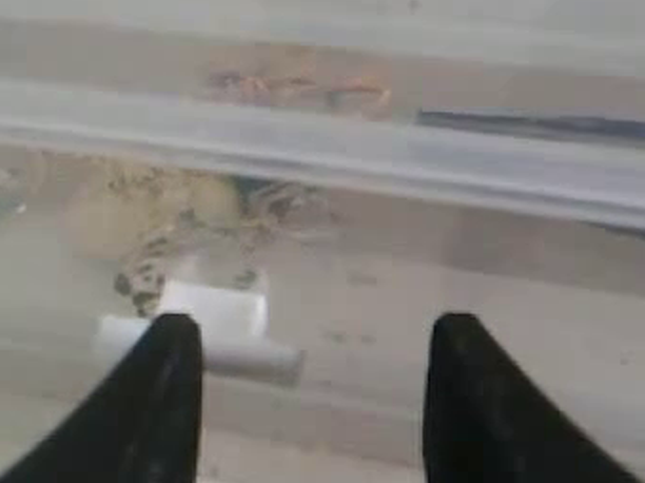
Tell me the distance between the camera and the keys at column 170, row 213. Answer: about 19.2 centimeters
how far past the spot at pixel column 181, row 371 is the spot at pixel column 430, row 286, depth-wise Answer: about 7.8 centimeters
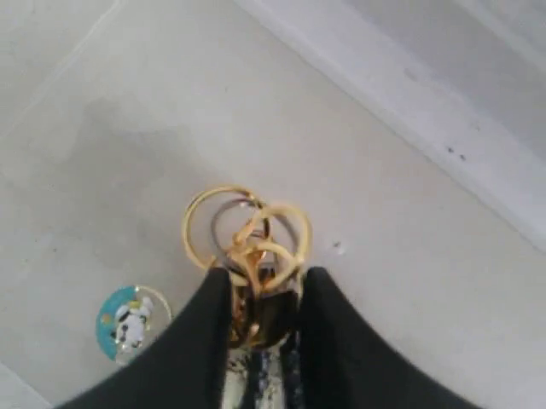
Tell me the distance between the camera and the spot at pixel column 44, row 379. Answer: about 14.8 centimeters
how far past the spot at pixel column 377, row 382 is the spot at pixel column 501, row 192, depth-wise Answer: about 9.6 centimeters
